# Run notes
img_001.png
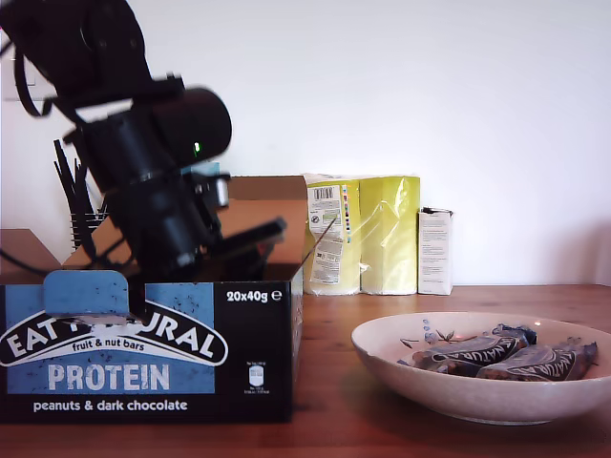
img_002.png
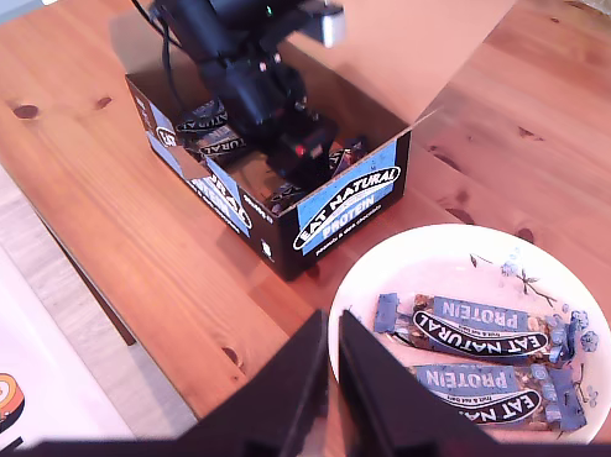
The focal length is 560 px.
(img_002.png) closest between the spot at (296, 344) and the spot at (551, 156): The spot at (296, 344).
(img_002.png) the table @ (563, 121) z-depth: 22in.
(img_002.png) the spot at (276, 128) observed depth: 17in.
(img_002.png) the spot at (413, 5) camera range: 19in.
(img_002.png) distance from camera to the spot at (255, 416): 3in.
